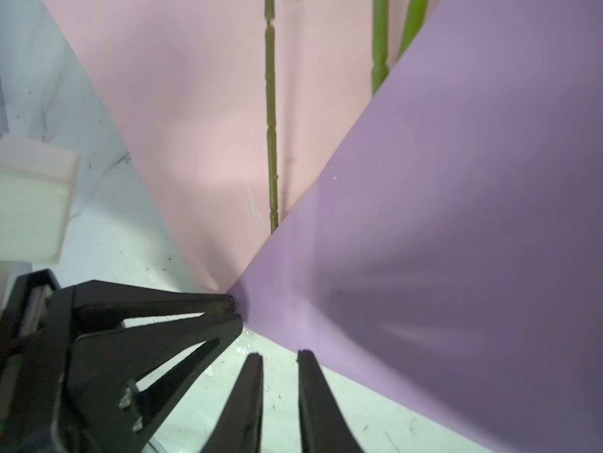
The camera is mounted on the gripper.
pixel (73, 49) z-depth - 21 cm.
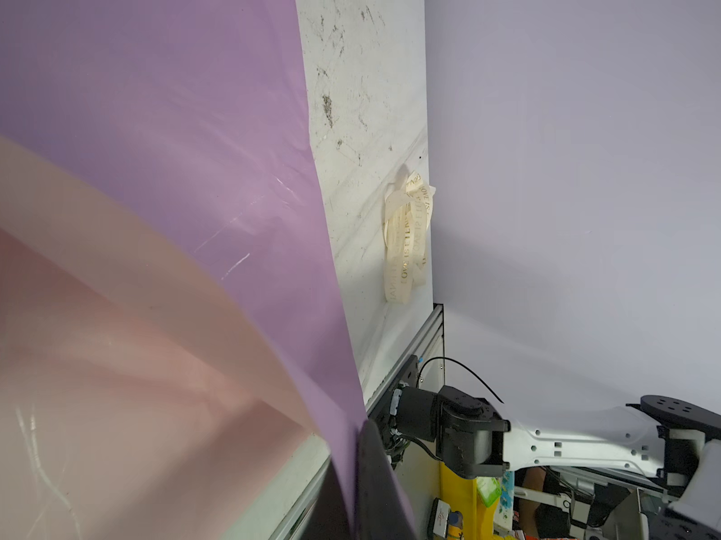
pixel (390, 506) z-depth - 6 cm.
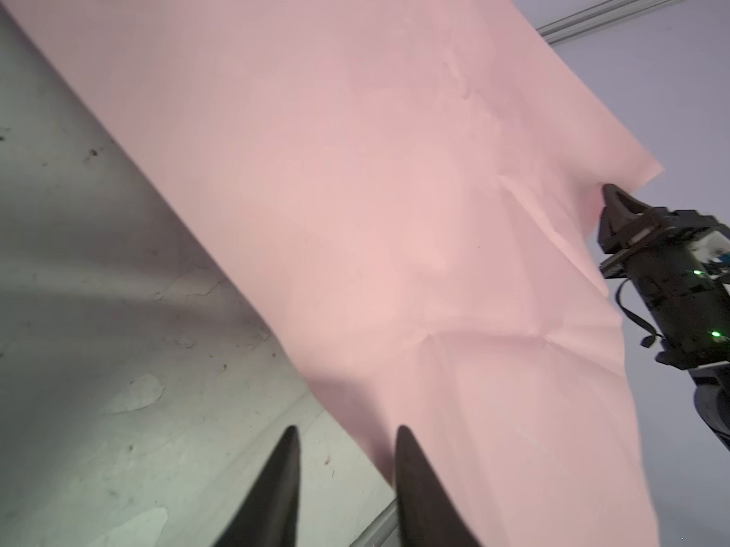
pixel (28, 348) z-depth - 9 cm.
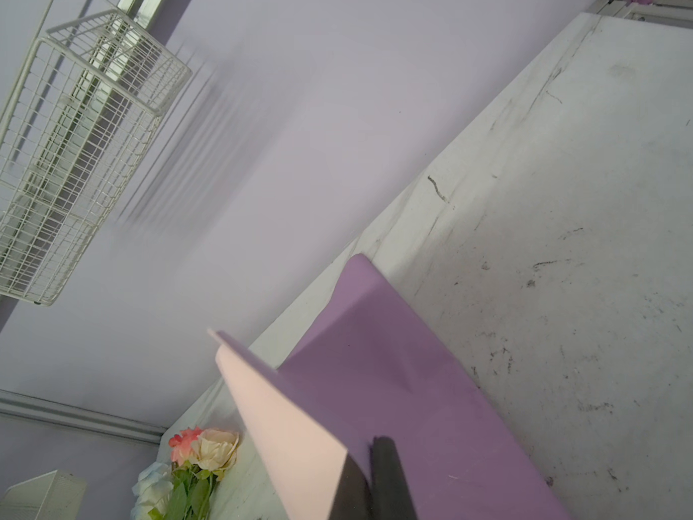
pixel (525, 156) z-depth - 39 cm.
